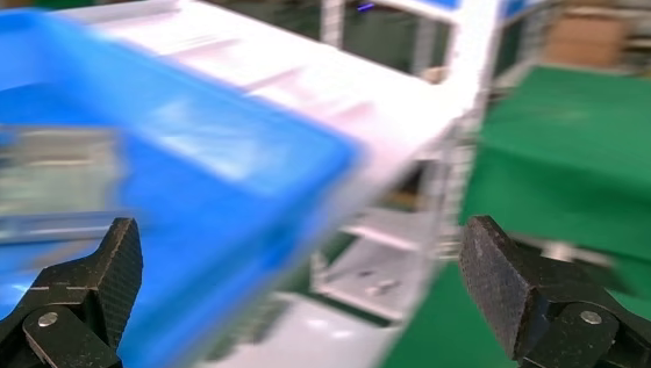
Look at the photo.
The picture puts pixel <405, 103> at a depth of 0.585 meters.
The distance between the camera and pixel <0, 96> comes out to 0.410 meters.
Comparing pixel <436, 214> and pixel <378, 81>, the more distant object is pixel <436, 214>.
